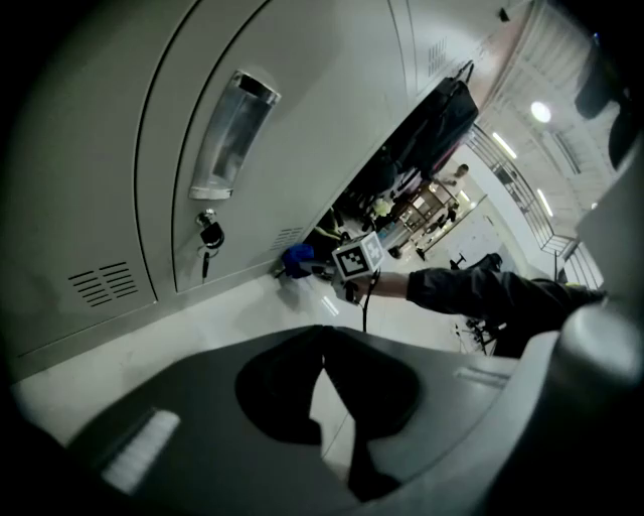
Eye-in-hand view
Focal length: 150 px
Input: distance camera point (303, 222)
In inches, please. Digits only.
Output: 12.1
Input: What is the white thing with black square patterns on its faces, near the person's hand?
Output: It is a cube with black-and-white square markers on it.
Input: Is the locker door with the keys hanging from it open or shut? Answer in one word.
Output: Shut
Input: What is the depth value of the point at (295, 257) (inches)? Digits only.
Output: 14.4
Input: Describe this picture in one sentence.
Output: A tilted wide-angle view shows grey metal lockers beside a pale floor, with an outstretched arm in a black sleeve near a cube with a black-and-white marker, and a bright room behind.
